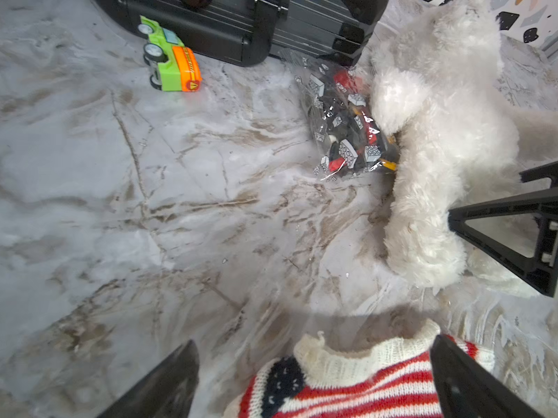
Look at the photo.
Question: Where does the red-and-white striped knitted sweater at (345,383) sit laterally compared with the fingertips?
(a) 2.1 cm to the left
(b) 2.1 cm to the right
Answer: b

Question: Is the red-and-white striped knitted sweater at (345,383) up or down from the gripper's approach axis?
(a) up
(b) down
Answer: b

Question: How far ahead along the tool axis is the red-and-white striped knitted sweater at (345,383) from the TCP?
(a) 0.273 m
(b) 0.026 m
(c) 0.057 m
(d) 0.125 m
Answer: b

